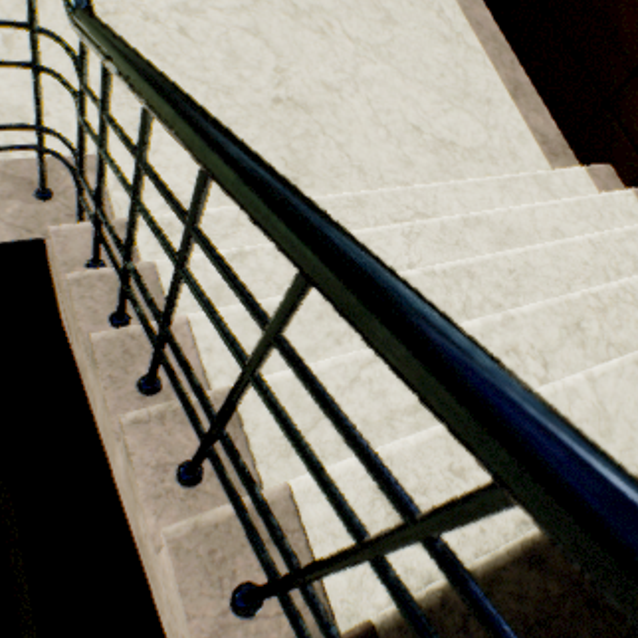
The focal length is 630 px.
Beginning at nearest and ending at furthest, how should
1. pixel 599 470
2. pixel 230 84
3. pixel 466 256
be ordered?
pixel 599 470 → pixel 466 256 → pixel 230 84

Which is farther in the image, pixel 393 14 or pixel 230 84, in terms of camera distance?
pixel 393 14

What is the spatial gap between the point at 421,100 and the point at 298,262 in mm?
2886

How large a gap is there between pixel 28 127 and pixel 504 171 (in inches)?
85.4

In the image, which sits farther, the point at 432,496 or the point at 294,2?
the point at 294,2

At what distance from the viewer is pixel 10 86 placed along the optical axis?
253 cm

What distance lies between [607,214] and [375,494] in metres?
2.05

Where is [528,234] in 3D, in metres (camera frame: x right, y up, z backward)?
(0.88, 0.35, -2.53)

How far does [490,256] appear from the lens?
2177 millimetres

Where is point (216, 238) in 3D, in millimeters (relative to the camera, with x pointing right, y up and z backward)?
(-342, 290, -2299)

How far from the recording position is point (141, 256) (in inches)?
86.2

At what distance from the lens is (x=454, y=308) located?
6.67 feet

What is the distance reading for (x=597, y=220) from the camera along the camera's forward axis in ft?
8.87

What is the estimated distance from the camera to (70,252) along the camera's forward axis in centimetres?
213

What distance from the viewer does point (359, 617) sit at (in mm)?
1221

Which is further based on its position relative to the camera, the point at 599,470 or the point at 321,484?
the point at 321,484

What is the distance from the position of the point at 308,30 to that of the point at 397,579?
3078mm

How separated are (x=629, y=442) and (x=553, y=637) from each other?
2.09 feet

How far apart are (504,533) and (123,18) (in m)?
2.62

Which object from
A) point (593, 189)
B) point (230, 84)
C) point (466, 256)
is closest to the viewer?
point (466, 256)

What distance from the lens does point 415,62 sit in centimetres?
333

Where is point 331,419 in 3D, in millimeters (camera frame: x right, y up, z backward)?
(18, -101, -671)

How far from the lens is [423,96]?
10.6ft
